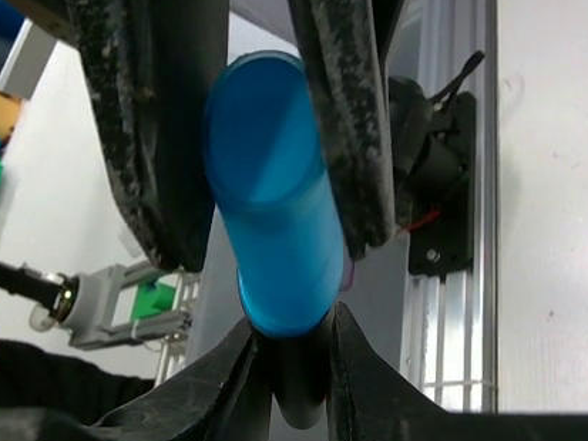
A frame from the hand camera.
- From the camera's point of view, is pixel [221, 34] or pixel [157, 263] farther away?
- Pixel [221, 34] is further away.
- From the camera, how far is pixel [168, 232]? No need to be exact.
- Depth: 6 cm.
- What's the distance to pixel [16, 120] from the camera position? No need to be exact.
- Roughly 234 cm.
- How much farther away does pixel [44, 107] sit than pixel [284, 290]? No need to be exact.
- by 227 cm
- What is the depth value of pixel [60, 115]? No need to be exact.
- Estimated at 237 cm.
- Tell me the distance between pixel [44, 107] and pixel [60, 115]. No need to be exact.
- Somewhere around 7 cm.
